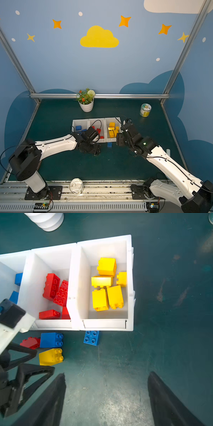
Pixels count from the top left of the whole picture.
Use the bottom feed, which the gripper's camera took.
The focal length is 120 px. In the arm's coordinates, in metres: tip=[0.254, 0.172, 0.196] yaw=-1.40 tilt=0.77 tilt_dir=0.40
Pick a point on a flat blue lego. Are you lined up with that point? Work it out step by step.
Flat blue lego: at (91, 337)
Spot straight below the gripper: (120, 359)
Error right in the picture ≈ -0.061 m
Error up in the picture ≈ 0.045 m
Picture right, in the arm's axes = (cos(yaw), sin(yaw)) = (cos(-1.40), sin(-1.40)) = (0.170, -0.985)
Picture up, in the arm's axes = (-sin(yaw), cos(yaw)) = (0.985, 0.170)
Move = error right · picture right + error up · picture up = -0.061 · (0.170, -0.985) + 0.045 · (0.985, 0.170) = (0.034, 0.068) m
New position = tip + move = (0.254, 0.172) + (0.034, 0.068) = (0.288, 0.240) m
Length of the move = √(0.034² + 0.068²) = 0.076 m
Lined up (within 0.02 m)? 0.076 ≥ 0.02, so no
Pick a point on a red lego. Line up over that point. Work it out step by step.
Red lego: at (30, 342)
Spot straight below the gripper: (120, 359)
Error right in the picture ≈ -0.212 m
Error up in the picture ≈ 0.037 m
Picture right, in the arm's axes = (cos(yaw), sin(yaw)) = (cos(-1.40), sin(-1.40)) = (0.170, -0.985)
Picture up, in the arm's axes = (-sin(yaw), cos(yaw)) = (0.985, 0.170)
Move = error right · picture right + error up · picture up = -0.212 · (0.170, -0.985) + 0.037 · (0.985, 0.170) = (0.000, 0.215) m
New position = tip + move = (0.254, 0.172) + (0.000, 0.215) = (0.254, 0.387) m
Length of the move = √(0.000² + 0.215²) = 0.215 m
Lined up to begin with (within 0.02 m)? 0.215 ≥ 0.02, so no
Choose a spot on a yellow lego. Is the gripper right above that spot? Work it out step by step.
Yellow lego: at (51, 357)
Spot straight below the gripper: (120, 359)
Error right in the picture ≈ -0.155 m
Error up in the picture ≈ 0.004 m
Picture right, in the arm's axes = (cos(yaw), sin(yaw)) = (cos(-1.40), sin(-1.40)) = (0.170, -0.985)
Picture up, in the arm's axes = (-sin(yaw), cos(yaw)) = (0.985, 0.170)
Move = error right · picture right + error up · picture up = -0.155 · (0.170, -0.985) + 0.004 · (0.985, 0.170) = (-0.022, 0.153) m
New position = tip + move = (0.254, 0.172) + (-0.022, 0.153) = (0.232, 0.325) m
Length of the move = √((-0.022)² + 0.153²) = 0.155 m
Lined up (within 0.02 m)? 0.155 ≥ 0.02, so no
